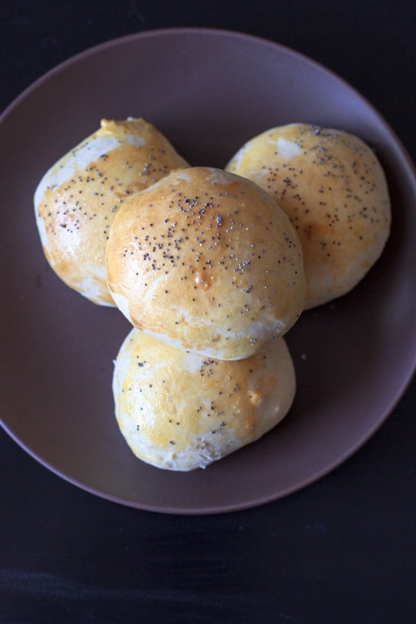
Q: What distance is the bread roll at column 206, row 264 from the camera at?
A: Around 16.9 in.
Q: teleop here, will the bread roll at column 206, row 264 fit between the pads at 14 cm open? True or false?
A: True
